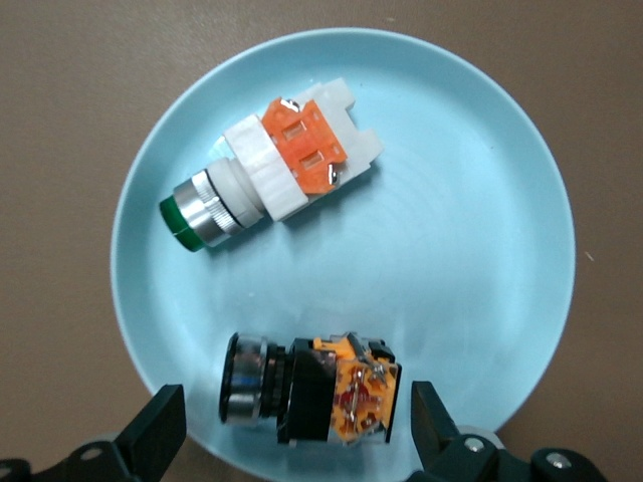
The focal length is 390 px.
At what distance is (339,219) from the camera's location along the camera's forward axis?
16.6cm

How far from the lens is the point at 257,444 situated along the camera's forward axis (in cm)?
16.4

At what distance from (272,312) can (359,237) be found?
0.162ft

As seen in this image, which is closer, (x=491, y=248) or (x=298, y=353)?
(x=298, y=353)

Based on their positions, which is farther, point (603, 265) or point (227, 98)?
point (603, 265)

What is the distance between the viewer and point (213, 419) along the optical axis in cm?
16.2

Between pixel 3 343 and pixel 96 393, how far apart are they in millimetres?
43

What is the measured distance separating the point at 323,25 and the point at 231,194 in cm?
8.4

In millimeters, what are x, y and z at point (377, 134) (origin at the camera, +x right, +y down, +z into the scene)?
(22, -47, 164)

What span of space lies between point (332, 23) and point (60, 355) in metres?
0.182

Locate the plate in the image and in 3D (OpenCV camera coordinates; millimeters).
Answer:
[311,286], at (-6, 18, 168)

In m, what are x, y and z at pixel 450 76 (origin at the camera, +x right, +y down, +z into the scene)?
(0.051, -0.068, 0.157)

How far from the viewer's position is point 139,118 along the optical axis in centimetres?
16.0

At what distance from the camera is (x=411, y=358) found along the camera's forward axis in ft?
0.568

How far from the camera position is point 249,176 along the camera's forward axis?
0.454ft

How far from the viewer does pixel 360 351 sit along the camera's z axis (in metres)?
0.155

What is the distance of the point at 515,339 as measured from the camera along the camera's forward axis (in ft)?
0.565
